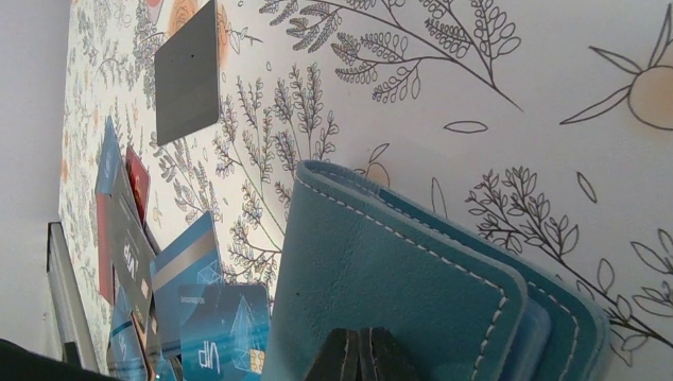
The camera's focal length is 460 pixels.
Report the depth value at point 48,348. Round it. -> roughly 66 cm
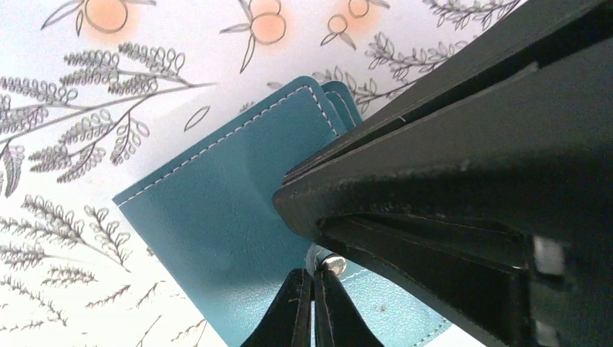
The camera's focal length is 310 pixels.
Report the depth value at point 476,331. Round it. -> roughly 7 cm
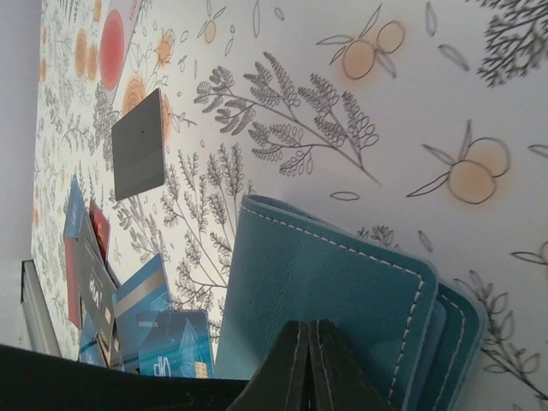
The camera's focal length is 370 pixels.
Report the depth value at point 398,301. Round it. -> roughly 8 cm
